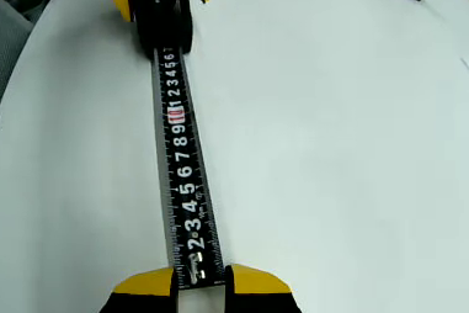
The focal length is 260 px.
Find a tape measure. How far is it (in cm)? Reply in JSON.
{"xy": [197, 261], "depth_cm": 11.5}
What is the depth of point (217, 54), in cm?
20.2
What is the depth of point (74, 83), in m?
0.196
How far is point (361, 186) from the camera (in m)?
0.139
